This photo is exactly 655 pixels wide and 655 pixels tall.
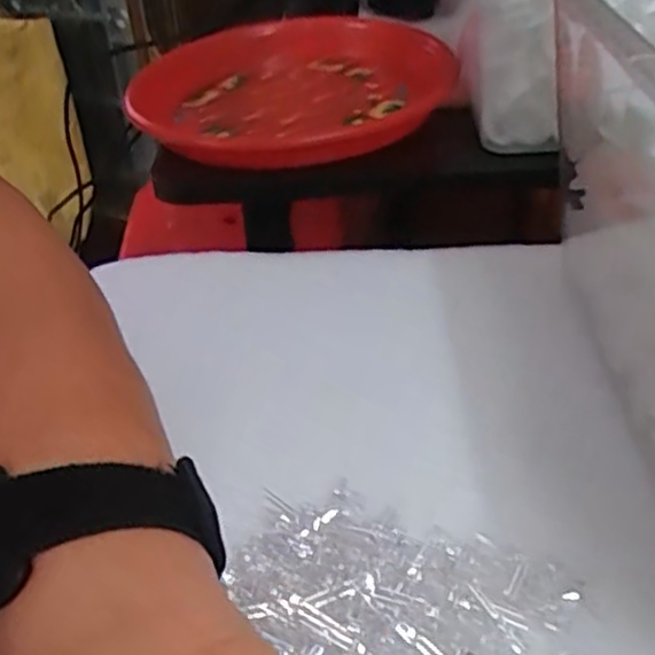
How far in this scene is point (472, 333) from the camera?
380 millimetres

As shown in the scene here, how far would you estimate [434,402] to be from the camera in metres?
0.36

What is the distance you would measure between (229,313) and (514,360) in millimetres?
137

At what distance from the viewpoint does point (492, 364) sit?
36.7cm

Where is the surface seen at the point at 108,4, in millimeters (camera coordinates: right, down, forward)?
(-366, -540, 1366)

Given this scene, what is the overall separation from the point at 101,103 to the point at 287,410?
4.103ft

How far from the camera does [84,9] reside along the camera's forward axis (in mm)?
1397

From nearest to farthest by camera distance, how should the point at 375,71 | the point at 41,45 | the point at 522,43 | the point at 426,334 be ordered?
1. the point at 426,334
2. the point at 522,43
3. the point at 375,71
4. the point at 41,45

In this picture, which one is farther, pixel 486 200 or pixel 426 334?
pixel 486 200

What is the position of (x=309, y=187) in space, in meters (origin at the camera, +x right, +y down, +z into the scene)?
(-0.012, -0.094, 0.548)

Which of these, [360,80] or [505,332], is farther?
[360,80]

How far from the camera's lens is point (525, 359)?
36.2 centimetres

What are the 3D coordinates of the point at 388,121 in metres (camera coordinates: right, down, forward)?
(0.038, -0.128, 0.508)

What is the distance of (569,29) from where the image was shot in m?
0.32

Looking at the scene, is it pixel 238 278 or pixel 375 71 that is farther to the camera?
pixel 375 71

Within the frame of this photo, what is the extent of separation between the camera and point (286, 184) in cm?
54.4

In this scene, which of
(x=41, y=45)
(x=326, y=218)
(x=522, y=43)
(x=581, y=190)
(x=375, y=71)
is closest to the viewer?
(x=581, y=190)

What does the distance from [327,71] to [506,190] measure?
0.21m

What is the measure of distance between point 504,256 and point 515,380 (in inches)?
3.02

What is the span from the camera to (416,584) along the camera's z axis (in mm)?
245

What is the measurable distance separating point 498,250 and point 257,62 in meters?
0.32

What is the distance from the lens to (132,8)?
4.413 feet

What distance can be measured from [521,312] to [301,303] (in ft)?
0.34
